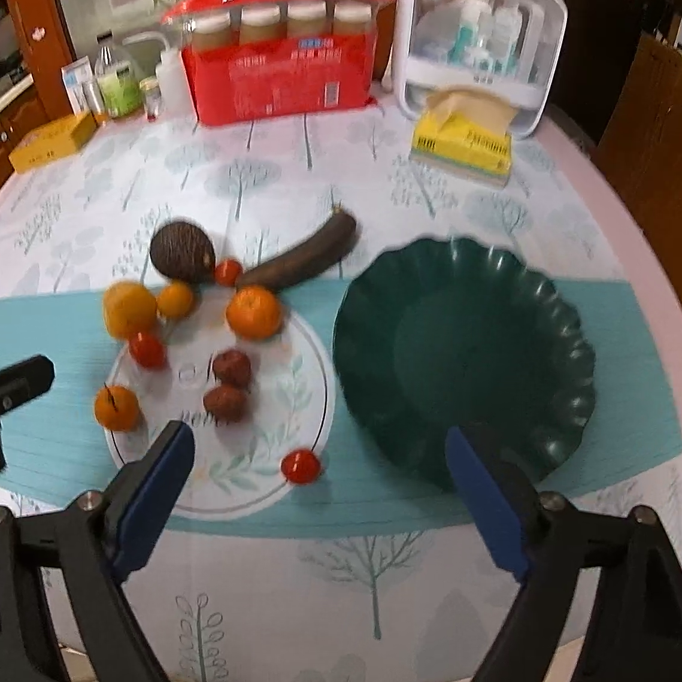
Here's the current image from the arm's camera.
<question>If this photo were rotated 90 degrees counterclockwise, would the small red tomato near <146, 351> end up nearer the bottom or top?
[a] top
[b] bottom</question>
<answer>b</answer>
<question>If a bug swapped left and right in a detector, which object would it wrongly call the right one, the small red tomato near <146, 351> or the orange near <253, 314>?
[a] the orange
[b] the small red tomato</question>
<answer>b</answer>
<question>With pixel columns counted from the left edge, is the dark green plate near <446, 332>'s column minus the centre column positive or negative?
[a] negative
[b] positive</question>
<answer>b</answer>
